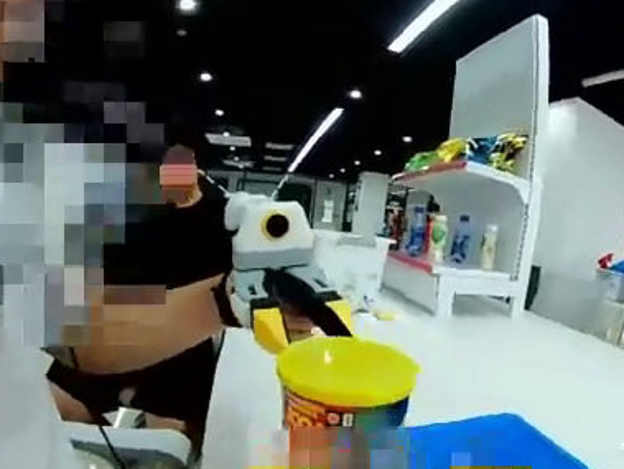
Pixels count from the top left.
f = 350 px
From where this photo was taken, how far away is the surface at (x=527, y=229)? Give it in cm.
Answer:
108.6
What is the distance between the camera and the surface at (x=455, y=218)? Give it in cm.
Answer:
145.6
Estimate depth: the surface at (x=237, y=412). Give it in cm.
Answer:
45.0
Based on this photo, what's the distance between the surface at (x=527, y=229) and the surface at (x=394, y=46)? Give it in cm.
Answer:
204.6
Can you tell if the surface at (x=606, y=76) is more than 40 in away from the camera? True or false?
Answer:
True
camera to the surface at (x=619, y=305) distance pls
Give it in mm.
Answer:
1719
